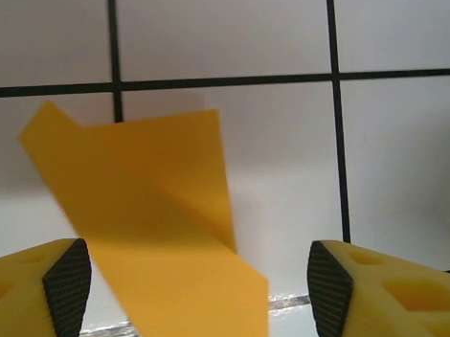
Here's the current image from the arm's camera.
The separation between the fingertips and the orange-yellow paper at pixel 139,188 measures 2.3 in.
